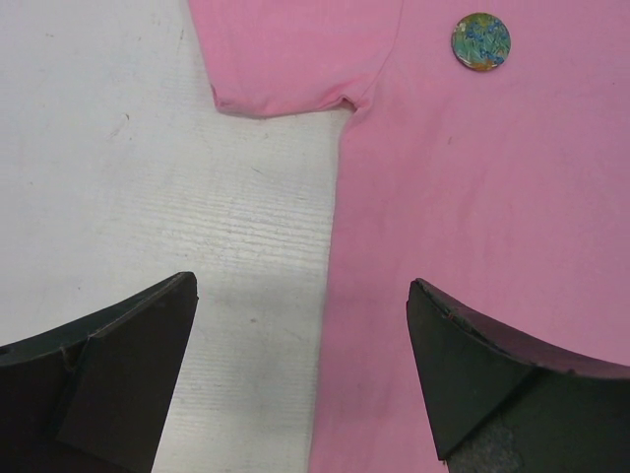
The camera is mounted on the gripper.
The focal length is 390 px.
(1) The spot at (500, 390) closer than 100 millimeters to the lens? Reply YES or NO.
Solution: YES
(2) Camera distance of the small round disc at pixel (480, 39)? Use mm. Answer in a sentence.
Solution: The small round disc at pixel (480, 39) sits 278 millimeters from the camera.
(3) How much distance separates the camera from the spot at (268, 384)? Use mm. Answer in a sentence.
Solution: From where the picture was taken, the spot at (268, 384) is about 247 millimeters away.
